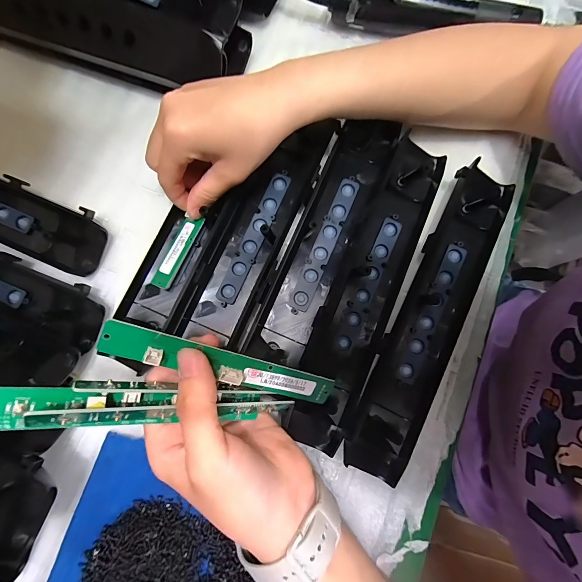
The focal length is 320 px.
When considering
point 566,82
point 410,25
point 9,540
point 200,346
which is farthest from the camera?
point 410,25

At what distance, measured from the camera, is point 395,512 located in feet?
0.821

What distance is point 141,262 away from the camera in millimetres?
286

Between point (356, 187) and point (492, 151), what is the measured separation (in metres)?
0.138

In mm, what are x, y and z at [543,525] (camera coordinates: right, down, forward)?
(169, 157, 213)

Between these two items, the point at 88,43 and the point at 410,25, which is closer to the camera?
the point at 88,43

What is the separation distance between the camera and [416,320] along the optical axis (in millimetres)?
271

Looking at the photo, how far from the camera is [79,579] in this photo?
23.3cm

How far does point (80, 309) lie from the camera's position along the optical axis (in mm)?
278

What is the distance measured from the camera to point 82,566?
23.5 cm

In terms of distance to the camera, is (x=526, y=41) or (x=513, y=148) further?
(x=513, y=148)

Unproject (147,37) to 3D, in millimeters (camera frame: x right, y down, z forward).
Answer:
(-121, -213, 268)

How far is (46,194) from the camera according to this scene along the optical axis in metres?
0.298

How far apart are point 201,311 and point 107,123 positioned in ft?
0.708

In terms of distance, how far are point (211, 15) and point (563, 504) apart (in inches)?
18.39

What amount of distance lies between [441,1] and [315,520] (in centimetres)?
43.5

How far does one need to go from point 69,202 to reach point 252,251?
18.0 cm

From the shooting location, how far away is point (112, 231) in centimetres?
29.2

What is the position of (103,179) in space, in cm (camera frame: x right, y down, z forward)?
(-17.9, -10.7, 30.4)

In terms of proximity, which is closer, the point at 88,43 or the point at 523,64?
the point at 523,64

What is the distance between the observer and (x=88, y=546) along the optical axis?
0.239m

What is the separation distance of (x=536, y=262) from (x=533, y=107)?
3.013 ft

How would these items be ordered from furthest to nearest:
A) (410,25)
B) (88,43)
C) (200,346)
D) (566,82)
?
1. (410,25)
2. (88,43)
3. (566,82)
4. (200,346)
